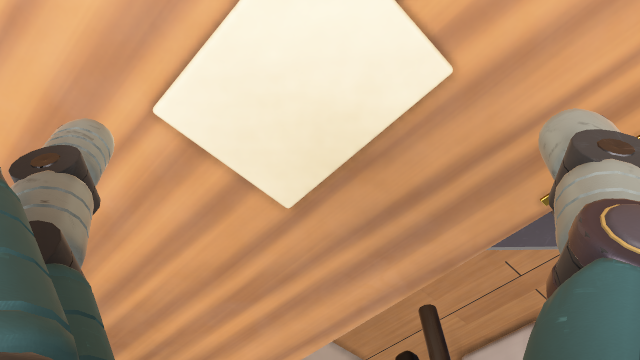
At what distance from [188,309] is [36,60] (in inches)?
11.37

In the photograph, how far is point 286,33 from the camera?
0.277 meters

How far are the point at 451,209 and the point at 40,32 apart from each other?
0.351 m

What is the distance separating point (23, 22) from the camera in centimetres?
27.9

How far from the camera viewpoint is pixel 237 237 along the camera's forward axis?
0.396m

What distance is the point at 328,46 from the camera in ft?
0.925

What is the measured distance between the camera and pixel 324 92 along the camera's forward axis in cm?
30.1

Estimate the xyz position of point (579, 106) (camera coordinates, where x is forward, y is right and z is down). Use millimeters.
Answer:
(318, 201, -57)

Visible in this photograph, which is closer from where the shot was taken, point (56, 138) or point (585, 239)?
point (585, 239)

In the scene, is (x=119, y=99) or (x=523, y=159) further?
(x=523, y=159)

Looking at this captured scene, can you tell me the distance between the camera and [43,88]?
0.307 meters

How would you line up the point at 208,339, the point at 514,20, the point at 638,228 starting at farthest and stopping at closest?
the point at 208,339 → the point at 514,20 → the point at 638,228

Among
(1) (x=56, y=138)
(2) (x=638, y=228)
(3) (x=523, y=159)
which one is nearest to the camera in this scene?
(2) (x=638, y=228)

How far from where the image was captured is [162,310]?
460 mm

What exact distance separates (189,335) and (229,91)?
1.063 ft

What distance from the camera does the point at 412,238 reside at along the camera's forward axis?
39.9cm

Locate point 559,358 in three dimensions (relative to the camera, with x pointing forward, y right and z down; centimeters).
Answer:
(9.3, 5.4, 4.0)

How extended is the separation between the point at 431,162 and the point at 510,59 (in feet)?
0.322

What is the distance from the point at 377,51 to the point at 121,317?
405 millimetres

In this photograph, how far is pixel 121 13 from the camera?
0.276 metres

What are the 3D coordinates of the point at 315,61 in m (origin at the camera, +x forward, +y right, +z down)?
(0.288, -0.003, -0.083)

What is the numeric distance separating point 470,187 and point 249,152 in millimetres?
194

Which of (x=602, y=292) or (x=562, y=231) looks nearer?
(x=602, y=292)
